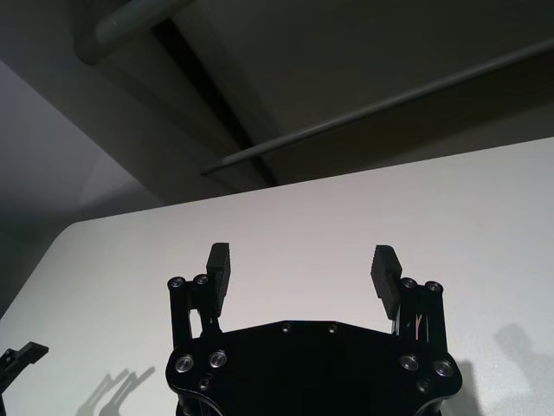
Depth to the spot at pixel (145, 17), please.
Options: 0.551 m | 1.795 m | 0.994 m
0.551 m
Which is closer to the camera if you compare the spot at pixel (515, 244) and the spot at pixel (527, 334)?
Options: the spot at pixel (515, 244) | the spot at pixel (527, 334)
the spot at pixel (527, 334)
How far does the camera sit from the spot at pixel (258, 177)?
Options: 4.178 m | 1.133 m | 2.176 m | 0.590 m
1.133 m
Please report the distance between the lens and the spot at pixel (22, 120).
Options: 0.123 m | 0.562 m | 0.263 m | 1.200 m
0.562 m
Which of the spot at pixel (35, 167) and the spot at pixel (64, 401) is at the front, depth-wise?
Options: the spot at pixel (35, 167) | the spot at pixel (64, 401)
the spot at pixel (64, 401)
